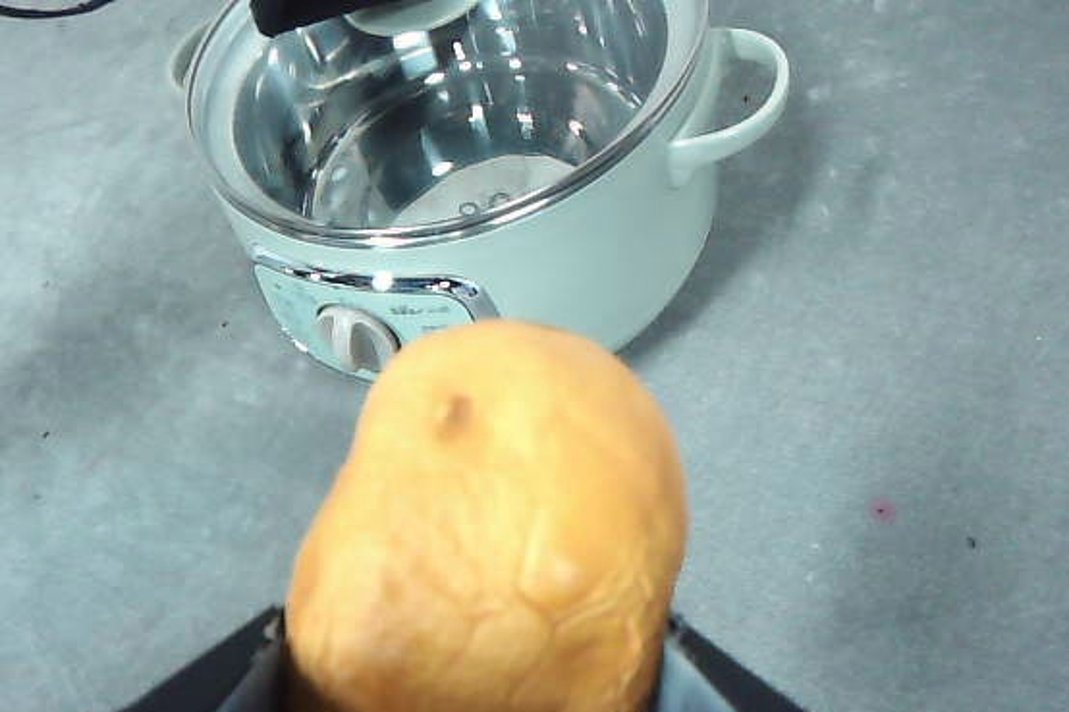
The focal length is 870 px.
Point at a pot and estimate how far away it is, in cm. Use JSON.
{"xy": [431, 164], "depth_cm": 50.4}
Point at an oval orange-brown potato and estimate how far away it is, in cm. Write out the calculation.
Pixel: (491, 558)
Edge pixels: (291, 592), (652, 675)
Size in the image = √((652 − 291)² + (675 − 592)²) = 370 px
True size ≈ 4.7 cm
Distance from the camera = focal length × true size / size in the image = 870 × 4.7 / 370 = 11.1 cm
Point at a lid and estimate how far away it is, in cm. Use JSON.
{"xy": [421, 120], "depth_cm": 48.7}
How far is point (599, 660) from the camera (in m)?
0.10
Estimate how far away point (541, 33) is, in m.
0.46
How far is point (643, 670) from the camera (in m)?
0.11
